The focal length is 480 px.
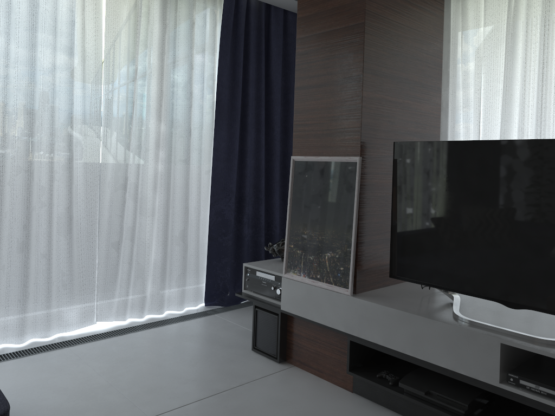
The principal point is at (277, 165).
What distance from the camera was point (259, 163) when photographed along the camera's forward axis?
4.13 m

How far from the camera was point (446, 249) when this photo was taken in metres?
2.24

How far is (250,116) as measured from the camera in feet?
13.3

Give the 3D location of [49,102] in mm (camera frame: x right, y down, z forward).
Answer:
(-1439, -398, 3016)

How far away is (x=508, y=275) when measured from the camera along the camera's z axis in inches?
80.2

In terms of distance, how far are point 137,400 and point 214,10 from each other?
2.82 m

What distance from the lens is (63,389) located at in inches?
93.7

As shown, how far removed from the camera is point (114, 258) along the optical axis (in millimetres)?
3305

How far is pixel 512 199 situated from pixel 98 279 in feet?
8.55

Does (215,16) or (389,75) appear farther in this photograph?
(215,16)

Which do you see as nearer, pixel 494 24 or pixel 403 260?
pixel 403 260

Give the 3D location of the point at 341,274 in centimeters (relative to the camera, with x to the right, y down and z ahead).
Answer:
(33, 56, 247)

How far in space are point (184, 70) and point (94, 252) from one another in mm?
1484

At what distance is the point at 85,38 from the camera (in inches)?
124

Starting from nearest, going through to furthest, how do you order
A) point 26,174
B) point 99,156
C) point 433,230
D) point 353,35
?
point 433,230, point 353,35, point 26,174, point 99,156

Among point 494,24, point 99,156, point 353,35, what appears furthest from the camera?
point 494,24

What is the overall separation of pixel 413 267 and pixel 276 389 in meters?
0.94

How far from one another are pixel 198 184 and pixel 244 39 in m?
1.31

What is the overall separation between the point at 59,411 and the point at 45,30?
2200 mm

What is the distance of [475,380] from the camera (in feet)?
6.31

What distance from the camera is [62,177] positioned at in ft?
10.1

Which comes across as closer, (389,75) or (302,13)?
(389,75)

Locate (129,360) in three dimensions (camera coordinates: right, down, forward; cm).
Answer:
(-85, 112, 275)
